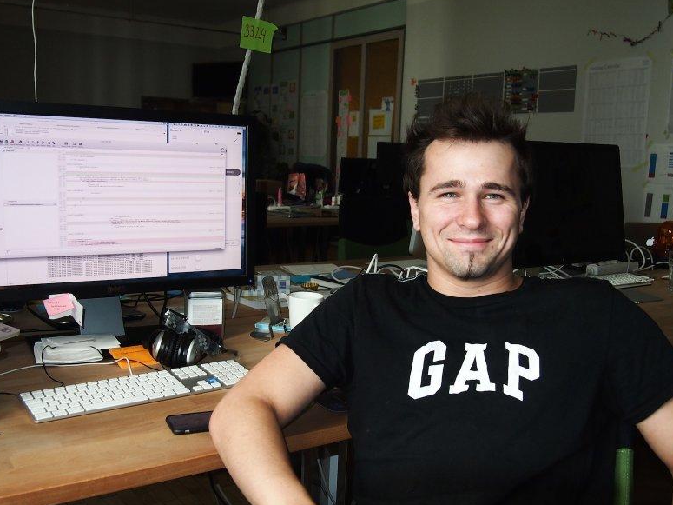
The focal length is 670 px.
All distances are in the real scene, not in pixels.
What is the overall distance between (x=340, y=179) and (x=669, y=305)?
132 inches

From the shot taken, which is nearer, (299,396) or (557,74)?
(299,396)

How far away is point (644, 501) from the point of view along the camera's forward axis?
236 cm

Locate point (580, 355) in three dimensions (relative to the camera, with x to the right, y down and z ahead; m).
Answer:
(0.38, 0.16, 1.07)

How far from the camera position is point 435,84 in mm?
6245

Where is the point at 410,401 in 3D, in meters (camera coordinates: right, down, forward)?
(0.12, 0.24, 1.06)

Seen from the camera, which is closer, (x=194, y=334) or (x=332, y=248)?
(x=194, y=334)

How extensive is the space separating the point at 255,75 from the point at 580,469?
27.9ft

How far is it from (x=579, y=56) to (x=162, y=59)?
20.1 feet

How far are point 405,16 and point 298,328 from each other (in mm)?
5966

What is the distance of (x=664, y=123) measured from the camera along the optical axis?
4598 mm

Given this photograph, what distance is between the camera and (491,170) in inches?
46.3

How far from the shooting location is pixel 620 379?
3.46 feet

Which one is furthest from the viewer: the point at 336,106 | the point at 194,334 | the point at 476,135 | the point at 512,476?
the point at 336,106

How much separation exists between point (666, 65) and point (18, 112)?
4.41m

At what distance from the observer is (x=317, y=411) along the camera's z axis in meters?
1.22

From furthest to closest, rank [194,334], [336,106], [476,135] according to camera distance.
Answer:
[336,106]
[194,334]
[476,135]

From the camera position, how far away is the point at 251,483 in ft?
3.14

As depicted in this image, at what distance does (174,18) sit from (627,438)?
30.1 ft

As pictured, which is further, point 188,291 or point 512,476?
point 188,291

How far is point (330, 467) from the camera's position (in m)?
1.46

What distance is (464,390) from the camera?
105cm

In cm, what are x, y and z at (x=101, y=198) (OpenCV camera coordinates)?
(-49, -11, 139)
